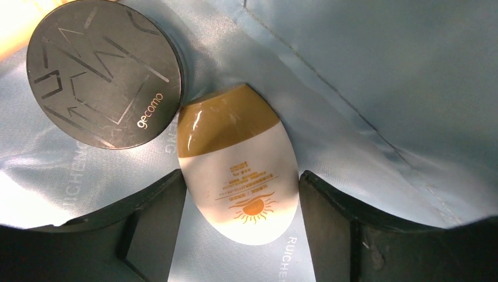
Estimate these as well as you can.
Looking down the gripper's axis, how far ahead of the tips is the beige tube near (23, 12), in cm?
2.2 cm.
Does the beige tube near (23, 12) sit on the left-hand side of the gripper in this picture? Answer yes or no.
Yes.
